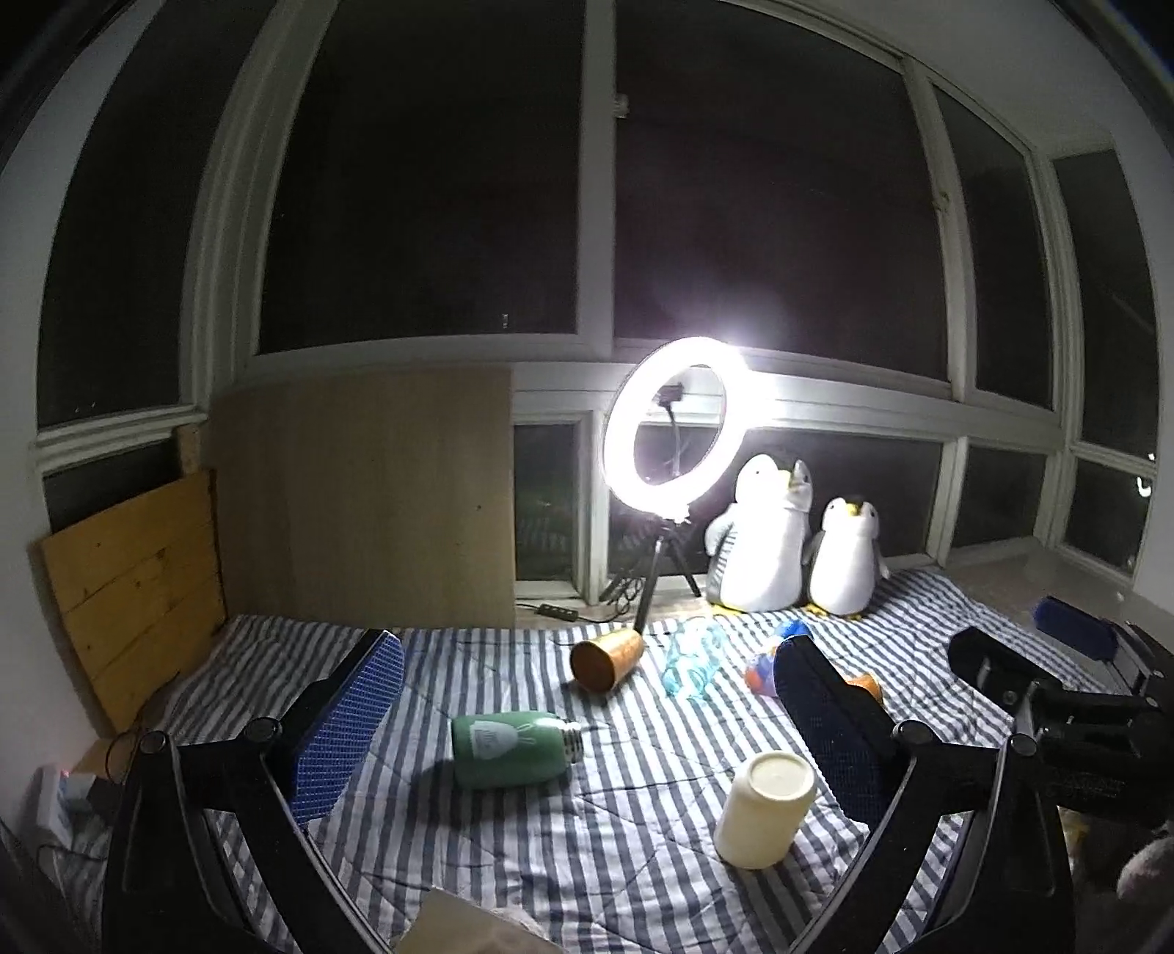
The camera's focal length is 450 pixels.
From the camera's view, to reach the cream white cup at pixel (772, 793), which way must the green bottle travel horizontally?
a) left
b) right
b
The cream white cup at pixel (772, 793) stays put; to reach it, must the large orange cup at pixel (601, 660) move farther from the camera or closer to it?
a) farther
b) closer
b
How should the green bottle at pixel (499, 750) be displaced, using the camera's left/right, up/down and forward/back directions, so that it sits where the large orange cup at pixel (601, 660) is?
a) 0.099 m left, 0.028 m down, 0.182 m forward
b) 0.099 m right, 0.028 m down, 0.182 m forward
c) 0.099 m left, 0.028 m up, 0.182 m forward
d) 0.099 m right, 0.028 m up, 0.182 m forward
d
